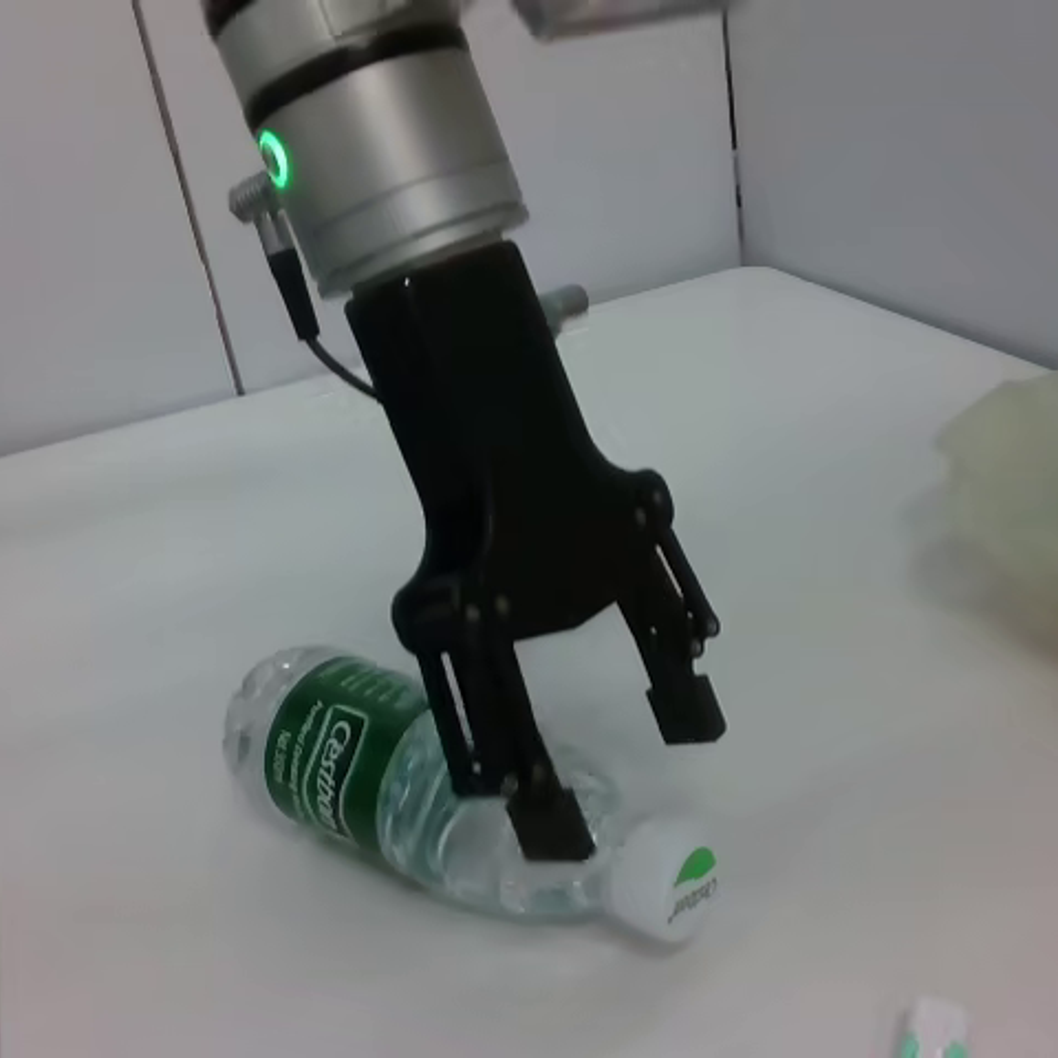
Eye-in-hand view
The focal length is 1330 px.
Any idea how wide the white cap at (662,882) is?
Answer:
Around 32 millimeters.
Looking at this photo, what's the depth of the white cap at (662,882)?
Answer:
Around 378 millimeters.
